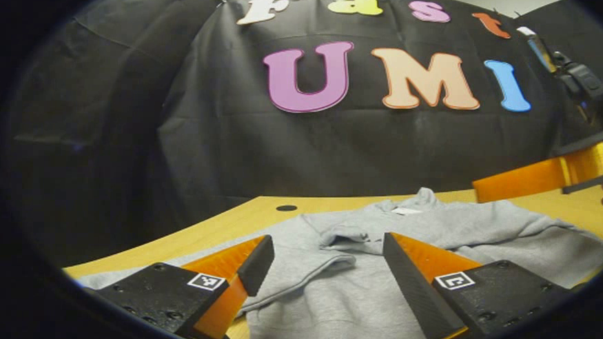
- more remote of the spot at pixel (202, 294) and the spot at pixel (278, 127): The spot at pixel (278, 127)
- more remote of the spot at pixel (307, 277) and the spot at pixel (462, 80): The spot at pixel (462, 80)
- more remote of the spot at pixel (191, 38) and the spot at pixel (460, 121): The spot at pixel (191, 38)
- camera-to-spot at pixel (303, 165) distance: 68.3 cm
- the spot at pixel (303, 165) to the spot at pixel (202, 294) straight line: 62.3 cm
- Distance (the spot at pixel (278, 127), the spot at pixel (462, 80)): 63.7 cm
